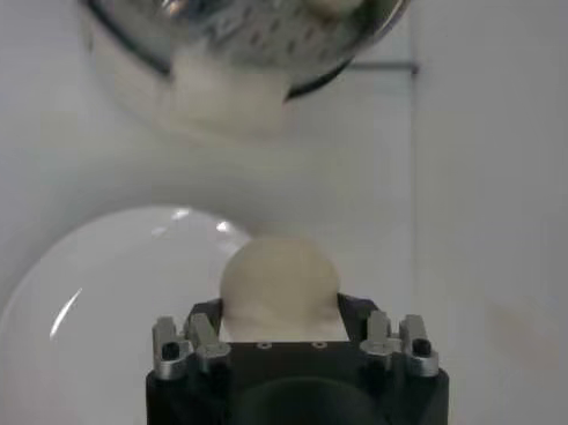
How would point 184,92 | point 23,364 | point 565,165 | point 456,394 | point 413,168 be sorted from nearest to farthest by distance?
1. point 184,92
2. point 23,364
3. point 565,165
4. point 456,394
5. point 413,168

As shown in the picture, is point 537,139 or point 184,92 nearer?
point 184,92

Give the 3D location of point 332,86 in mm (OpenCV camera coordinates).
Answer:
(68, -178, 543)

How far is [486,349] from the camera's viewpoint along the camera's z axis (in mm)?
468

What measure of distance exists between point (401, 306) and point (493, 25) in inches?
15.58

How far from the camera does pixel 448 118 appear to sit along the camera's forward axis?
552mm

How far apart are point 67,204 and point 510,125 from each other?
51.4 cm

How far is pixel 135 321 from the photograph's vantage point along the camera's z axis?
404 mm

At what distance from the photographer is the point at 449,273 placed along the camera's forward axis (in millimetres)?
526

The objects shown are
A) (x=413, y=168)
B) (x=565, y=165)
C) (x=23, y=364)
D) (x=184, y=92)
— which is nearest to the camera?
(x=184, y=92)

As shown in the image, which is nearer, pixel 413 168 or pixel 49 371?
pixel 49 371

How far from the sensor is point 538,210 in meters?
0.428

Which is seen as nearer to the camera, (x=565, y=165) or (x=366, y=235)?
(x=565, y=165)

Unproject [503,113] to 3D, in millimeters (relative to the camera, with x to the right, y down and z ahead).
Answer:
(266, -120, 474)

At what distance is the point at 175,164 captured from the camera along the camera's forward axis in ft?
1.453

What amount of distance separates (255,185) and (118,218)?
0.170 metres

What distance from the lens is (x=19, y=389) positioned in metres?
0.346

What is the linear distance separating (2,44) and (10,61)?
19 mm

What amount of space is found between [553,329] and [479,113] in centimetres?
27.1

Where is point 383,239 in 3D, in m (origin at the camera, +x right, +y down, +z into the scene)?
(0.142, 0.039, 0.552)

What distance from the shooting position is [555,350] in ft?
1.308

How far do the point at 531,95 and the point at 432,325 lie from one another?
31.8 cm

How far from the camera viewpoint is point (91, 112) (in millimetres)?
411
